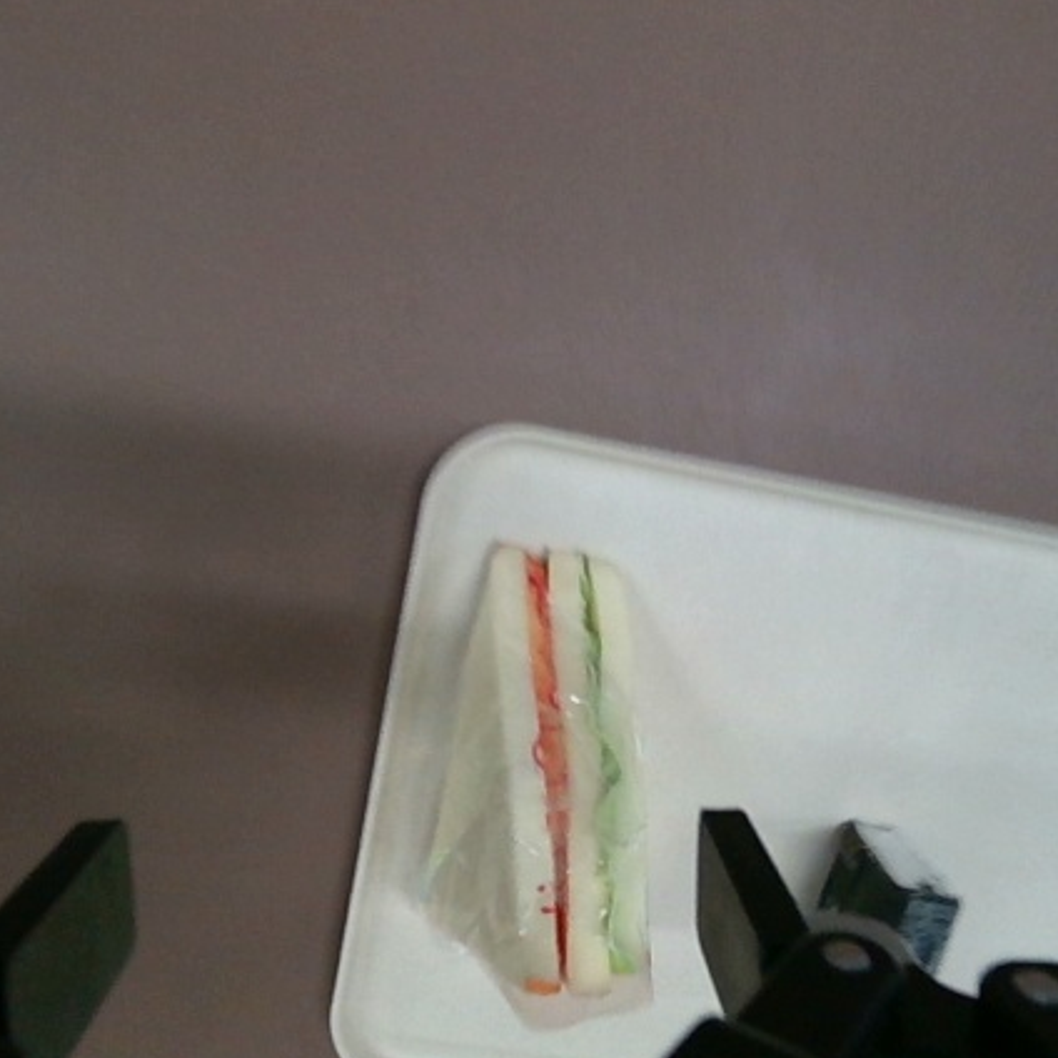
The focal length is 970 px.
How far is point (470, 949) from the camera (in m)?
0.360
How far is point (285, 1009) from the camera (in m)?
0.381
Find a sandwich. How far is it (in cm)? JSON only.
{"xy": [535, 867], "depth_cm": 29.0}
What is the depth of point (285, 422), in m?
0.354
